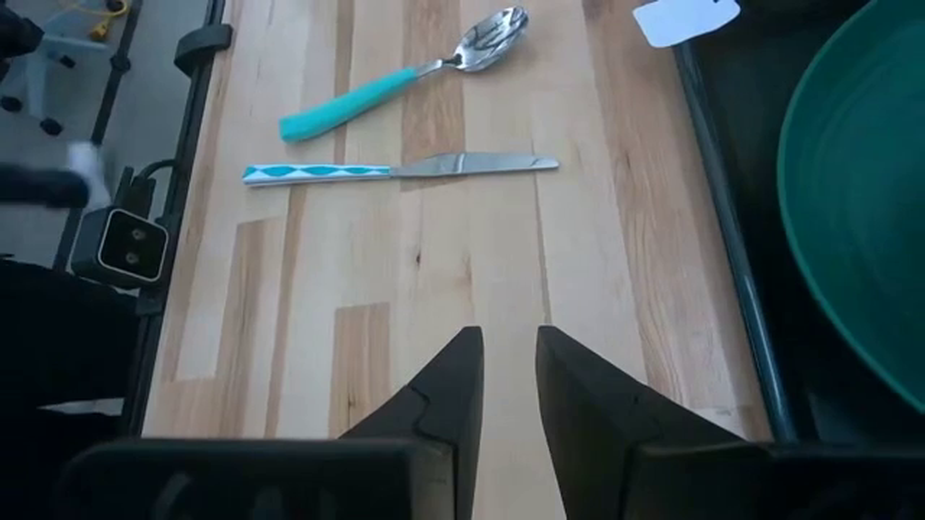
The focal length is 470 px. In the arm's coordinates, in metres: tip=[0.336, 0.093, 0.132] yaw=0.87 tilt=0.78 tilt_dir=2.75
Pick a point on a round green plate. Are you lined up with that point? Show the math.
Round green plate: pixel (853, 136)
Going straight down, the gripper lands at: (566, 401)
Gap right in the picture ≈ 0.150 m
Gap up in the picture ≈ 0.120 m
Picture right, in the arm's axes = (cos(yaw), sin(yaw)) = (cos(0.87), sin(0.87)) = (0.645, 0.764)
Picture up, in the arm's axes = (-sin(yaw), cos(yaw)) = (-0.764, 0.645)
Move = gap right × picture right + gap up × picture up = 0.150 × (0.645, 0.764) + 0.120 × (-0.764, 0.645) = (0.005, 0.192) m
New position = tip + move = (0.336, 0.093) + (0.005, 0.192) = (0.341, 0.285) m
Length of the move = √(0.005² + 0.192²) = 0.192 m
Lined up (within 0.02 m)? 0.192 ≥ 0.02, so no
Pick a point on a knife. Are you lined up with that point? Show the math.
Knife: pixel (467, 163)
Going straight down, the gripper lands at: (566, 401)
Gap right in the picture ≈ -0.051 m
Gap up in the picture ≈ 0.148 m
Picture right, in the arm's axes = (cos(yaw), sin(yaw)) = (cos(0.87), sin(0.87)) = (0.645, 0.764)
Picture up, in the arm's axes = (-sin(yaw), cos(yaw)) = (-0.764, 0.645)
Move = gap right × picture right + gap up × picture up = -0.051 × (0.645, 0.764) + 0.148 × (-0.764, 0.645) = (-0.146, 0.056) m
New position = tip + move = (0.336, 0.093) + (-0.146, 0.056) = (0.190, 0.149) m
Length of the move = √((-0.146)² + 0.056²) = 0.156 m
Lined up (within 0.02 m)? 0.156 ≥ 0.02, so no
